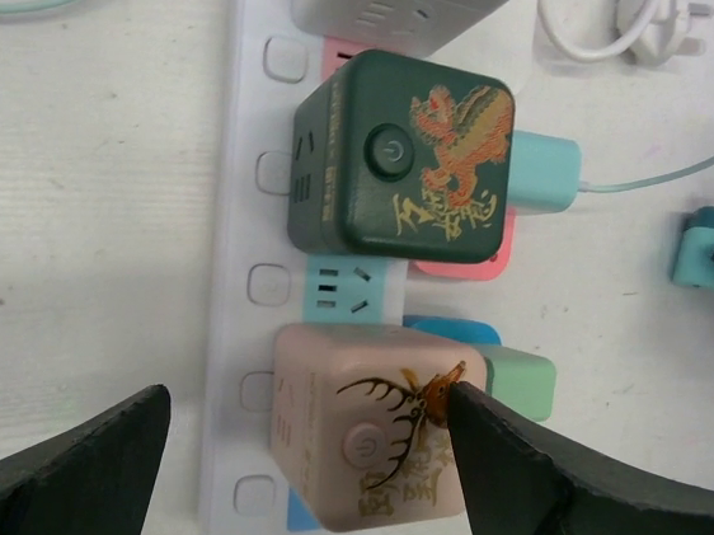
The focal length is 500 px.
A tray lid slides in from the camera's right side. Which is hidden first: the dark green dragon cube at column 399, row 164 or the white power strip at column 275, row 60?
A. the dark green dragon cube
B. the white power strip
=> A.
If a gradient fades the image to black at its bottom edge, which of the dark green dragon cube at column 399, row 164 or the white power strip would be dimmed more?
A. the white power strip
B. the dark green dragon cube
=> B.
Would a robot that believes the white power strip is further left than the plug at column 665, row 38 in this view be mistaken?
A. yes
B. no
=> B.
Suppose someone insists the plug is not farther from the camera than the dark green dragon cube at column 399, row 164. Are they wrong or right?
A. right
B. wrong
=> B.
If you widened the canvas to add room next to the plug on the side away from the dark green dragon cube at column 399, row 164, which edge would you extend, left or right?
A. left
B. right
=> B.
